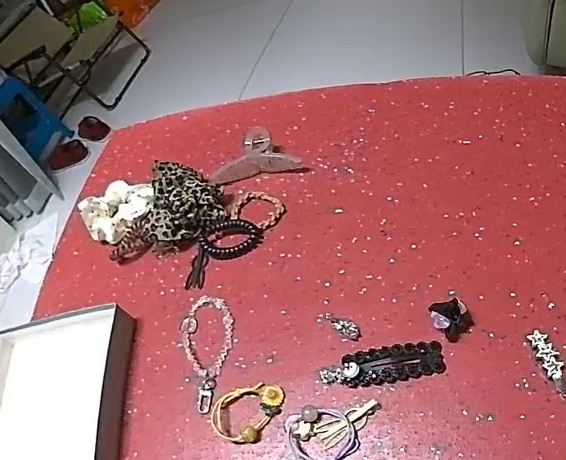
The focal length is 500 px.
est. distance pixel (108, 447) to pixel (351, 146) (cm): 39.4
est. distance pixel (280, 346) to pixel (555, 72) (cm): 121.4
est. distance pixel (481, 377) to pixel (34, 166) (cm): 173.2
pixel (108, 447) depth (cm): 40.4
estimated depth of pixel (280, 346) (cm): 42.1
